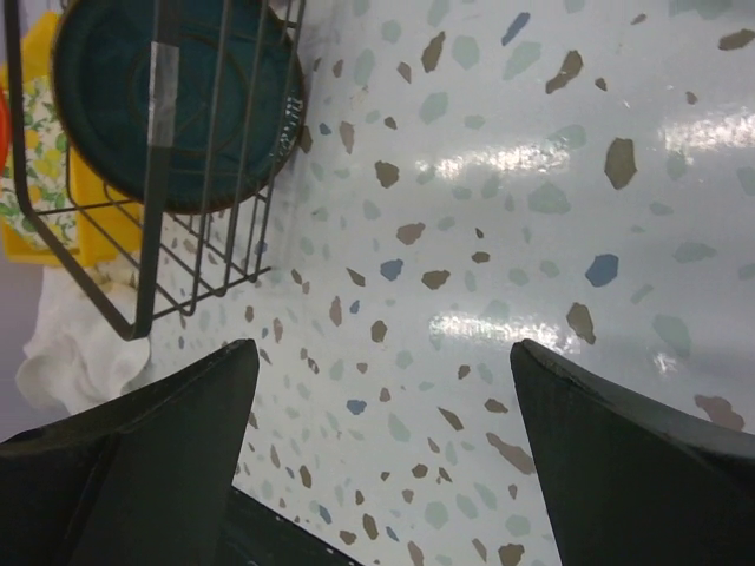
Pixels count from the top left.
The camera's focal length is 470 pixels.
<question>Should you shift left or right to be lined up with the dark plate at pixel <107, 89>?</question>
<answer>left</answer>
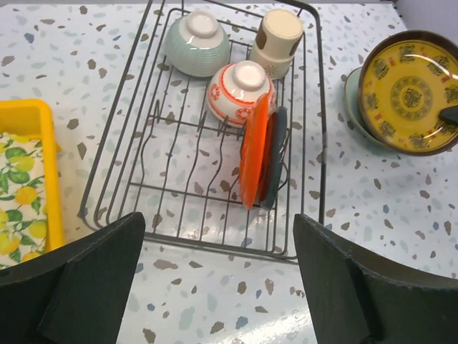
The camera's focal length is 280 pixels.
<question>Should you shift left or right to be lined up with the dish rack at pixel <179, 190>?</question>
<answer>left</answer>
